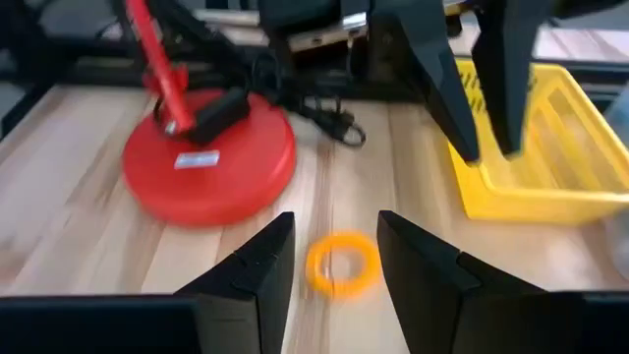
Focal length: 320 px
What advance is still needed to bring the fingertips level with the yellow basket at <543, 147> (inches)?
7.5 inches.
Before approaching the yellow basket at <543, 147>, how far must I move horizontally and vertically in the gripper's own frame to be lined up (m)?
Right: 0.204 meters, down: 0.026 meters.
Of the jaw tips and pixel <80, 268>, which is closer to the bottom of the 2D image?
Pixel <80, 268>.
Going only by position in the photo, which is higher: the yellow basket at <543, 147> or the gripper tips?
The yellow basket at <543, 147>.
